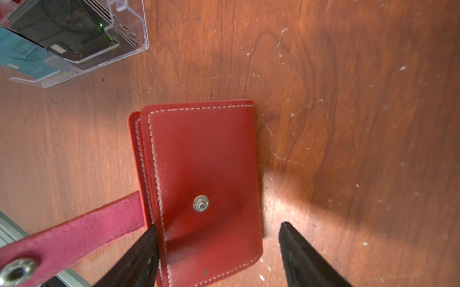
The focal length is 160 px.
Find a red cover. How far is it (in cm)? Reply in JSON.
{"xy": [194, 140], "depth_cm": 8.7}
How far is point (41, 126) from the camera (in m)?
0.25
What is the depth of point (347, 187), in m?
0.10
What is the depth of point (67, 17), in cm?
12.1
